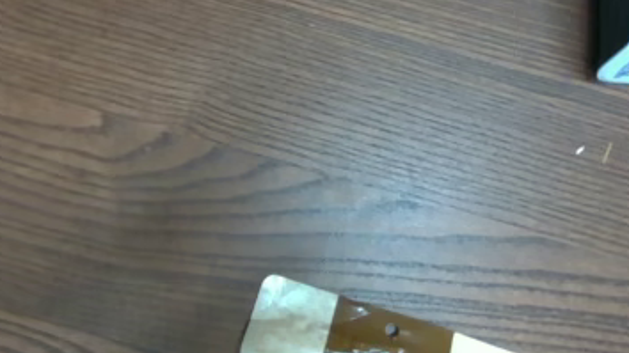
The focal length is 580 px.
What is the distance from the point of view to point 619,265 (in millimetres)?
341

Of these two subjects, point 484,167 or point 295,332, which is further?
point 484,167

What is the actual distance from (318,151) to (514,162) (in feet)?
0.375

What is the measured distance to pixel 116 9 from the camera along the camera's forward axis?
0.336 metres

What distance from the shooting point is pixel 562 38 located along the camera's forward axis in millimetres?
351

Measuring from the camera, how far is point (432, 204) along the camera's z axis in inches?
13.26

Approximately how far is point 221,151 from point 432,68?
133 millimetres

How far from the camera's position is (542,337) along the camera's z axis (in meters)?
0.334

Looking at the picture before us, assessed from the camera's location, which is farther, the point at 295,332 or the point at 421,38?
the point at 421,38

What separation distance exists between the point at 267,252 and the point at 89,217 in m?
0.104

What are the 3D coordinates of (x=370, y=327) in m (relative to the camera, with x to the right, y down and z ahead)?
(0.031, 0.085, 0.321)

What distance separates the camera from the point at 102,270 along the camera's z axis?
32.1 centimetres

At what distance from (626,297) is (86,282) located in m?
0.313

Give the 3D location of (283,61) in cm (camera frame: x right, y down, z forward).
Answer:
(-1.8, -6.7, 33.9)

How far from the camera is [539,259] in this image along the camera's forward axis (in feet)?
1.108

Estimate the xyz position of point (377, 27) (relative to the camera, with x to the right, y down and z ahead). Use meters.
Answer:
(0.036, -0.087, 0.345)

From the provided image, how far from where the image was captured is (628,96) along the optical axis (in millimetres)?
351

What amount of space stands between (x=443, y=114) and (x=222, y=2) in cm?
14.4

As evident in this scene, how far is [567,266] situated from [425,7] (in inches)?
6.81

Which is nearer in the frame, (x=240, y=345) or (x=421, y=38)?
(x=240, y=345)

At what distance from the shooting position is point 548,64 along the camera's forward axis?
0.349 metres
